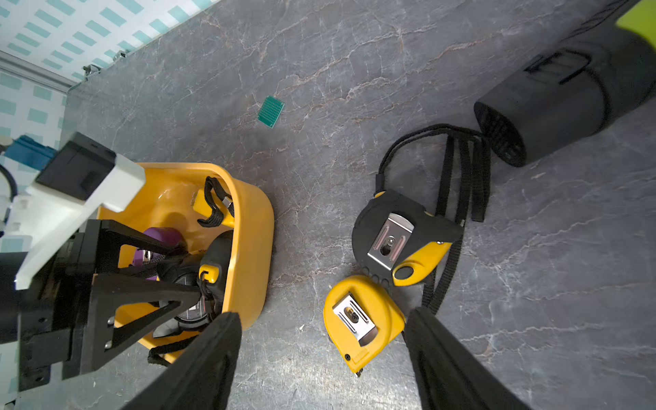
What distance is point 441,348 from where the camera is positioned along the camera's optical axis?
0.077 meters

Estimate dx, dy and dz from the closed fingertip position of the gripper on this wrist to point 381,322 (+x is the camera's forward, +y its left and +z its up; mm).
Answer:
(71, -42, -33)

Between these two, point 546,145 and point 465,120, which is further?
point 465,120

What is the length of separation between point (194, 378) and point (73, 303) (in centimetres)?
16.6

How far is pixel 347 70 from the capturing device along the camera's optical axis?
230 millimetres

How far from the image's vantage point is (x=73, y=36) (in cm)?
47.2

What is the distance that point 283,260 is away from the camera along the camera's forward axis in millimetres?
237

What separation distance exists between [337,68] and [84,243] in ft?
0.875

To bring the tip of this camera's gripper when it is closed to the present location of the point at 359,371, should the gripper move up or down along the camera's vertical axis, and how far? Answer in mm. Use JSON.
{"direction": "down", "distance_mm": 73}

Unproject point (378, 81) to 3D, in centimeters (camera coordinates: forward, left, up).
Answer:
(21.5, -5.2, 10.2)

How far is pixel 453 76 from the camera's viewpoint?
186 mm

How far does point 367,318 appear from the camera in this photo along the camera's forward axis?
16.9cm

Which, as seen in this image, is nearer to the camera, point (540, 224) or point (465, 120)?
point (540, 224)

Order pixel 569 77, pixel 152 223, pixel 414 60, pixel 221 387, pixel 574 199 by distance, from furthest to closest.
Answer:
pixel 152 223, pixel 414 60, pixel 574 199, pixel 569 77, pixel 221 387

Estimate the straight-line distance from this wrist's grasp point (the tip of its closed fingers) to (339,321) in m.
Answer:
0.094

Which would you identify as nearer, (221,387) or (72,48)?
(221,387)

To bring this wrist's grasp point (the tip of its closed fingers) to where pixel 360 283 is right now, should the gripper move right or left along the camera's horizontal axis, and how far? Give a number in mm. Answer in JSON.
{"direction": "right", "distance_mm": 29}

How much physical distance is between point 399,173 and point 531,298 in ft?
0.383

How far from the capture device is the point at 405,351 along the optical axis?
179 mm

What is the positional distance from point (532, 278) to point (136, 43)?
2.354 feet

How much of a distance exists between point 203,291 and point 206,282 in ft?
0.045

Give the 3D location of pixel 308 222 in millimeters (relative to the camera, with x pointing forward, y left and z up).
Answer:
(230, 15, -22)

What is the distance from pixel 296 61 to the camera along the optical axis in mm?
262

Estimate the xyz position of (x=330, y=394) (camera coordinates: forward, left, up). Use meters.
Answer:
(0.200, -0.007, -0.159)

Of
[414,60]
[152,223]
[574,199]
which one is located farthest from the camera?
[152,223]

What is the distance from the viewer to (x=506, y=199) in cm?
16.1

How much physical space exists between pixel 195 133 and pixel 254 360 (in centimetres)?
28.4
